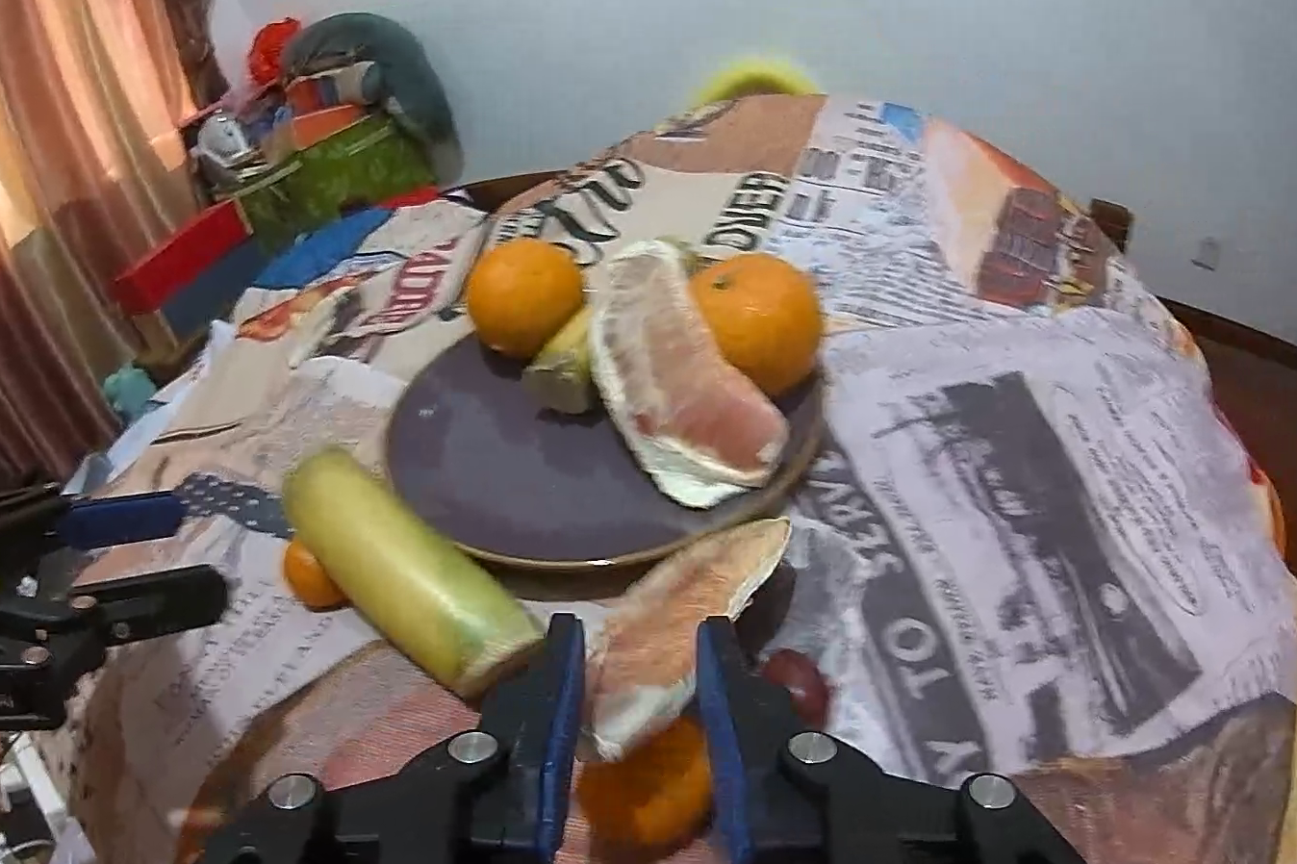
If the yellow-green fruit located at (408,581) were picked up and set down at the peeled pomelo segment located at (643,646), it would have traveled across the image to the right.
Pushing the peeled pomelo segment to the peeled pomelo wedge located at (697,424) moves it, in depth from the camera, farther
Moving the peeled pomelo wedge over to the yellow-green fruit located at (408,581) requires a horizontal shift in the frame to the left.
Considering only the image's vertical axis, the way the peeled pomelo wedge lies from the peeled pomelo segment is up.
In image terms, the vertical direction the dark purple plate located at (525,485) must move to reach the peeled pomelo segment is down.
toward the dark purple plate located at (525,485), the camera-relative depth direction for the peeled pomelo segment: farther
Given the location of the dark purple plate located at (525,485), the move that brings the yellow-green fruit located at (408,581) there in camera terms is 23 mm to the right, 29 mm up and 74 mm forward.
